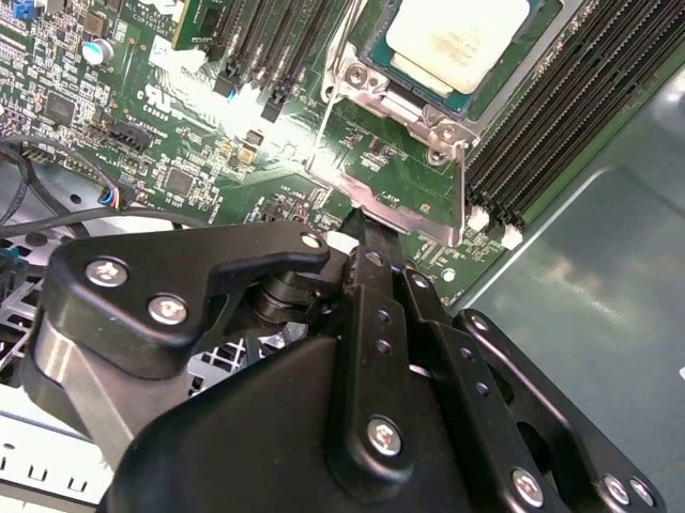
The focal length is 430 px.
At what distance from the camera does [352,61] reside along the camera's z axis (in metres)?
0.170

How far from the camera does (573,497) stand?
0.266 ft

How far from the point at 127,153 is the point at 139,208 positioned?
2.7 centimetres

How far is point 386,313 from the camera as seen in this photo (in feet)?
0.311

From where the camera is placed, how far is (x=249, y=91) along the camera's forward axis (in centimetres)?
16.5

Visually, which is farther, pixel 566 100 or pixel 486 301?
pixel 486 301

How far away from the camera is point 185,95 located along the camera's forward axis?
183mm

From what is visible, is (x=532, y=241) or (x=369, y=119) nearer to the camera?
(x=369, y=119)

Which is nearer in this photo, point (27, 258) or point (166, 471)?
point (166, 471)

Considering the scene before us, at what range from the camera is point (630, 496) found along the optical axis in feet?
0.260

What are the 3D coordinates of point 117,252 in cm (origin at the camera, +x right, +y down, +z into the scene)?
(-3.9, 0.0, 7.4)

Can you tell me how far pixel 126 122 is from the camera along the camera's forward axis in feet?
0.625

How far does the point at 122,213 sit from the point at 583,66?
0.707 feet

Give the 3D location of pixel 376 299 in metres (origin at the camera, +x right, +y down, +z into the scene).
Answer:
(0.008, 0.010, 0.098)

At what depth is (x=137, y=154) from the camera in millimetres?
199

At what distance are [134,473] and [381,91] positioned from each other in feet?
0.536

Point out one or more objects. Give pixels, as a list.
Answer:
- cpu cover (416, 223)

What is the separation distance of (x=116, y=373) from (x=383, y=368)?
44 millimetres
